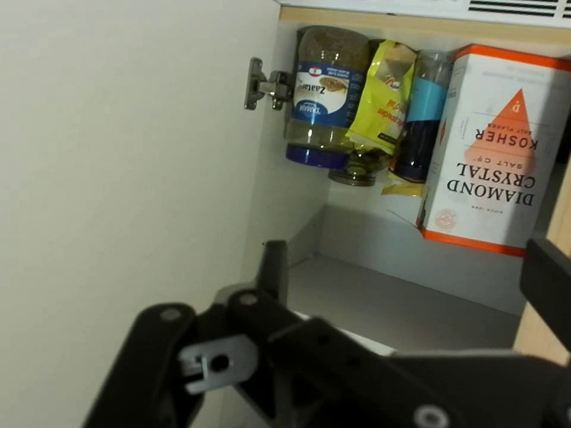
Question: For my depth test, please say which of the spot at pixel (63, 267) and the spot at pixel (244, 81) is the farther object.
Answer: The spot at pixel (244, 81)

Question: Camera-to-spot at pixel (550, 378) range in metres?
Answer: 0.084 m

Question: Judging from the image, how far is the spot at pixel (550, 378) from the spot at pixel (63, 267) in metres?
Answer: 0.419 m

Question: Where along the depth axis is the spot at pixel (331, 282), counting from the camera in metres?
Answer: 0.782 m

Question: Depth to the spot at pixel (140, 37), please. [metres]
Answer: 0.417 m

